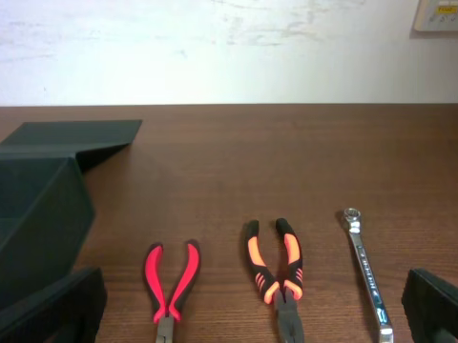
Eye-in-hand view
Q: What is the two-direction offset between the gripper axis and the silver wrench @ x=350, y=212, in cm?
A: The in-plane displacement from the gripper axis to the silver wrench @ x=350, y=212 amounts to 10.8 centimeters to the right and 11.8 centimeters down.
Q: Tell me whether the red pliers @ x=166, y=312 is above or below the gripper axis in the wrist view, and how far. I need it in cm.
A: Approximately 13.9 centimeters down.
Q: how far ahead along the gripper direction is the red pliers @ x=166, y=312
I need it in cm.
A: Around 10.8 centimeters forward.
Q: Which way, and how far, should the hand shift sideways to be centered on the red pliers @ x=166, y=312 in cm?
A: For the red pliers @ x=166, y=312: 7.2 centimeters to the left.
